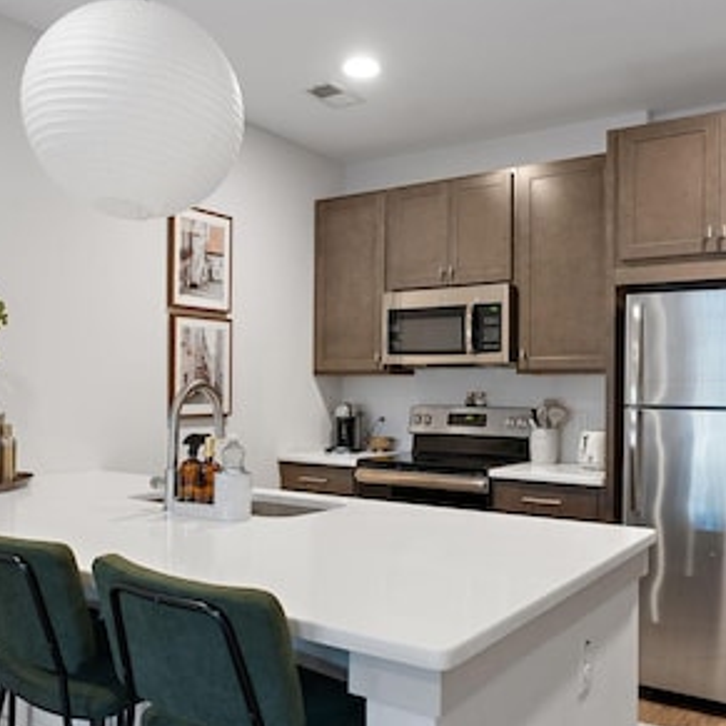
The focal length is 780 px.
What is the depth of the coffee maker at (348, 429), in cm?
468.4
